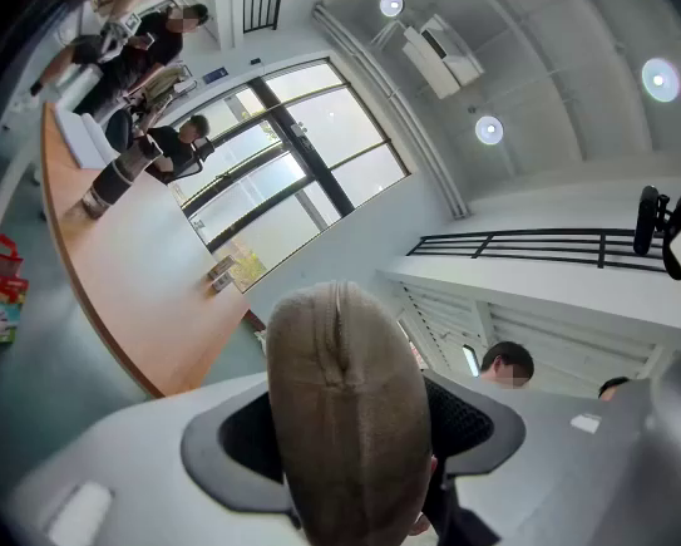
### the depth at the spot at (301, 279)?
Around 10.3ft.

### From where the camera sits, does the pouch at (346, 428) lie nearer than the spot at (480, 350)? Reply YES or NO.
YES.

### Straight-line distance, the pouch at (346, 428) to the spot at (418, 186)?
Around 14.5ft.

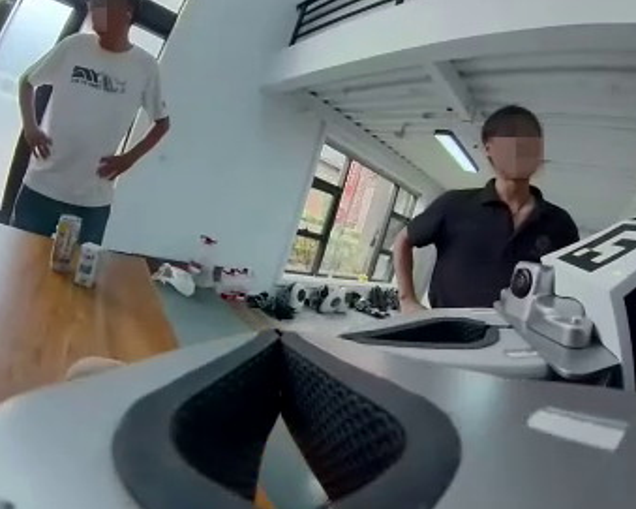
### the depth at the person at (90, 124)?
Around 2.7ft.

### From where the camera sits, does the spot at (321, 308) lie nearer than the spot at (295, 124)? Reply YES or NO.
NO.

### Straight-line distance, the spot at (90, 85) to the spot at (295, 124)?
Around 8.8ft.

